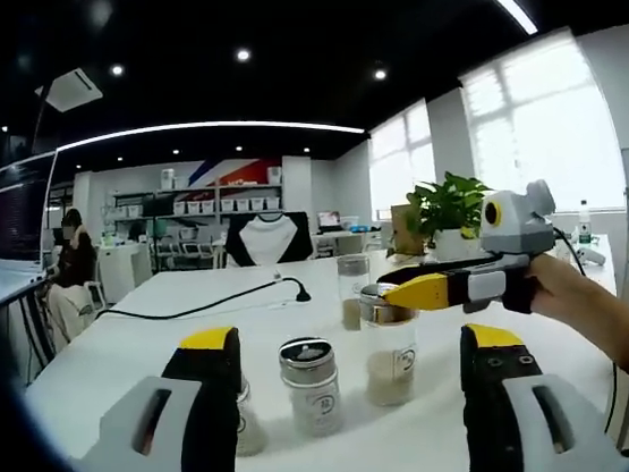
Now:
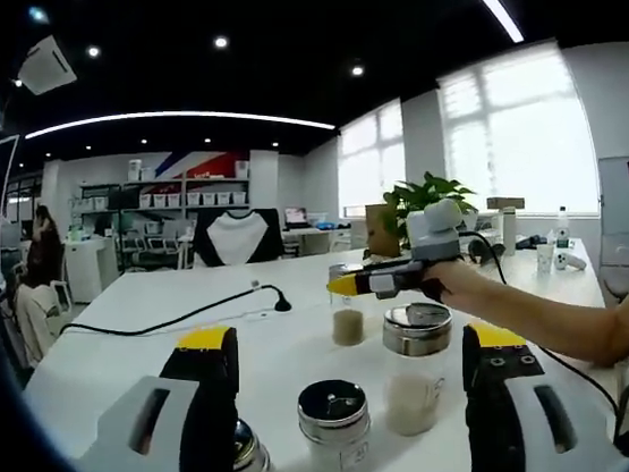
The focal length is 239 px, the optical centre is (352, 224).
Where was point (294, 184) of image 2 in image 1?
[327, 188]
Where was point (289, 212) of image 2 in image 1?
[322, 216]
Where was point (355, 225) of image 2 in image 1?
[386, 227]
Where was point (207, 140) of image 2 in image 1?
[239, 148]
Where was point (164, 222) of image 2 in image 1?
[199, 228]
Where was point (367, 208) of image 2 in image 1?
[392, 208]
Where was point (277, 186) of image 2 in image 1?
[310, 191]
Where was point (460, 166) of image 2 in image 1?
[488, 164]
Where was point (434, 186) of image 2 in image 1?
[454, 185]
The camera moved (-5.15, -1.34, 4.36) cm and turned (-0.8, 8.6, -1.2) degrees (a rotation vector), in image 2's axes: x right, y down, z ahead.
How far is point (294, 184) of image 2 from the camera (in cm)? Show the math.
Match in image 1: (327, 188)
Lens distortion: small
With the camera's turn undone = (327, 188) rotated by (0.8, -8.6, 1.2) degrees = (291, 183)
Disparity in x = 291 − 294 = -3 px, too small to triangulate
Depth ≈ 541.3 cm
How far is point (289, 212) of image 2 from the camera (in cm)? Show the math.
Match in image 1: (322, 216)
Lens distortion: small
With the camera's turn undone = (322, 216) rotated by (0.8, -8.6, 1.2) degrees = (285, 211)
Disparity in x = 285 − 289 = -4 px, too small to triangulate
Depth ≈ 330.8 cm
